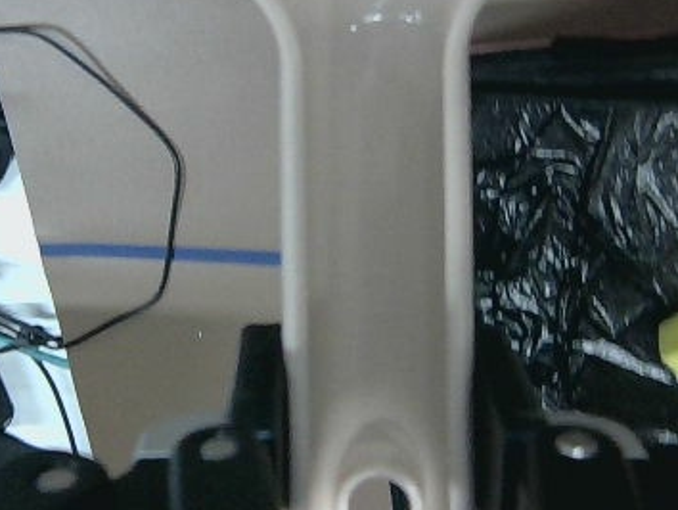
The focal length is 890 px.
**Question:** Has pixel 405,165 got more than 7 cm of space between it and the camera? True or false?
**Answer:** True.

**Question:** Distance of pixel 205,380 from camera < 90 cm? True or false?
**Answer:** True.

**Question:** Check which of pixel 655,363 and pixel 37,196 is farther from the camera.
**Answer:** Pixel 37,196.

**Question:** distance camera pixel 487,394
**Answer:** 13.4 cm.

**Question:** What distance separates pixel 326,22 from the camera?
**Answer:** 14.3 cm.

